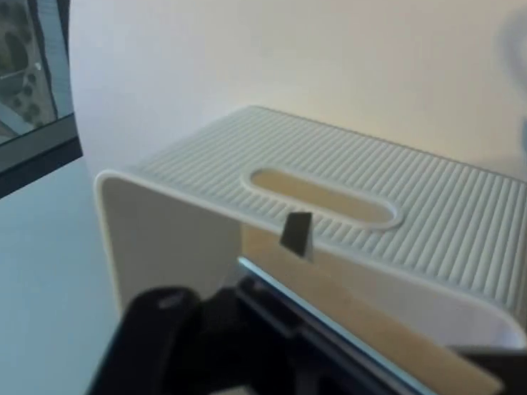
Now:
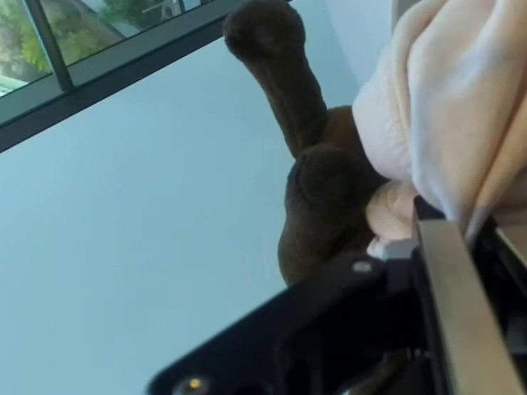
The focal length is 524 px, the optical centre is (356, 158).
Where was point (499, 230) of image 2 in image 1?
on the gripper
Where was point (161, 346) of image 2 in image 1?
out of view
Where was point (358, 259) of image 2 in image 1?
on the gripper
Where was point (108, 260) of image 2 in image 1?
out of view
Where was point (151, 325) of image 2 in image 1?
out of view
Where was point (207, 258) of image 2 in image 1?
out of view
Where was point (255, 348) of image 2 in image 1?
on the gripper
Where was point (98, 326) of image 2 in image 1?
out of view
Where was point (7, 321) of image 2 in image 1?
out of view
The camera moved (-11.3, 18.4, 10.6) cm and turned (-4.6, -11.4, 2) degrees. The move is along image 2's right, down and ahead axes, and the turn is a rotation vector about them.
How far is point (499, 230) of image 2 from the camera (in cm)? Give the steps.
Match in image 1: it moves with the camera, so can't triangulate
Depth by eye ≈ 13.9 cm
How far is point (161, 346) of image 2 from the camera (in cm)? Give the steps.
Match in image 1: out of view, so can't triangulate
Depth by eye ≈ 81.9 cm
